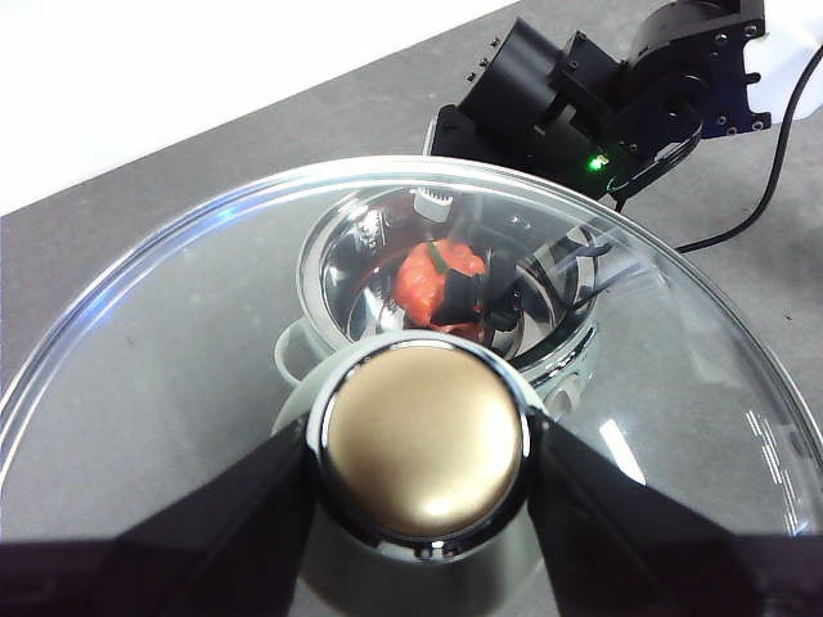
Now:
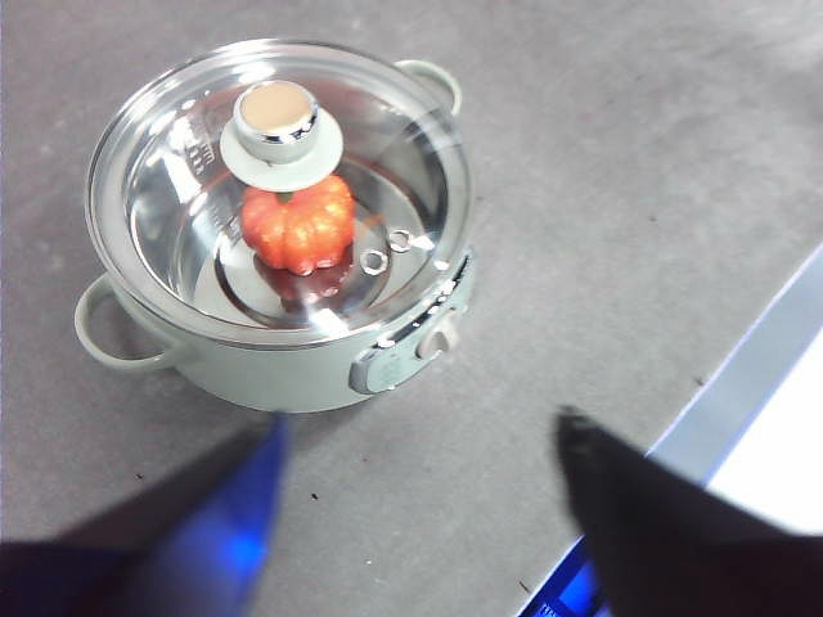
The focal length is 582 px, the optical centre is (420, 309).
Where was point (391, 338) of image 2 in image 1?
hidden
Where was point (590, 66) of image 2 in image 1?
[721, 185]
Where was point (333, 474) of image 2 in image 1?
hidden
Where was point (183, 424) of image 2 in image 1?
hidden
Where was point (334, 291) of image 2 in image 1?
hidden
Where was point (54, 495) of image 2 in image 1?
hidden
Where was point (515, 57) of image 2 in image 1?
hidden
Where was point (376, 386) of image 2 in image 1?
hidden
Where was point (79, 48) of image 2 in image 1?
[290, 164]
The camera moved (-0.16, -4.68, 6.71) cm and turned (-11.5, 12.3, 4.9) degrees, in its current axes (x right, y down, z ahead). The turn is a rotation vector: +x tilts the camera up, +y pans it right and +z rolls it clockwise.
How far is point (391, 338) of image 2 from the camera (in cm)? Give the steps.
Match in image 1: hidden, so can't triangulate
Depth: about 35.3 cm
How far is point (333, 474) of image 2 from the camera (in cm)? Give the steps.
Match in image 1: hidden, so can't triangulate
Depth: about 42.8 cm
